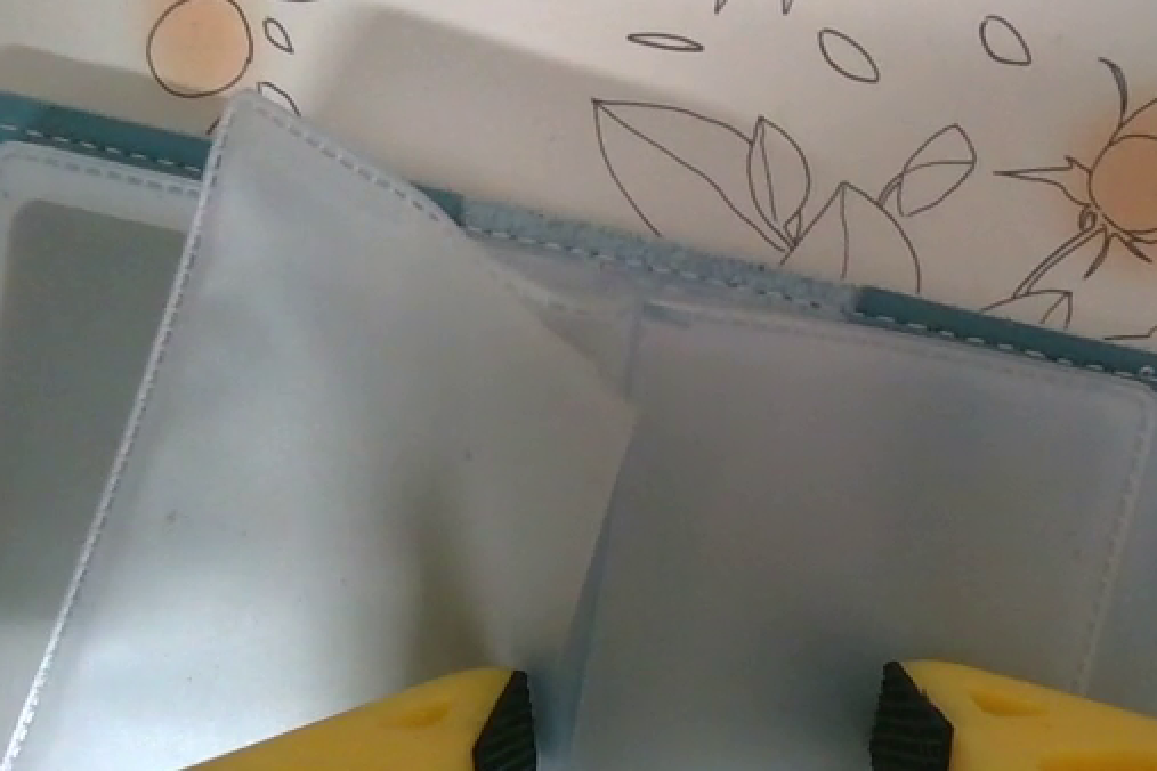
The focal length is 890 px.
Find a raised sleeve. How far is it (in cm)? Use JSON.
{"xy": [329, 411], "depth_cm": 8.7}
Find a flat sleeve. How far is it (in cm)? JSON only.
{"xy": [877, 546], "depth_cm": 8.8}
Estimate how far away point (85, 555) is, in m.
0.092
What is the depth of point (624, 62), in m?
0.093
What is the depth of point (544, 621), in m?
0.089
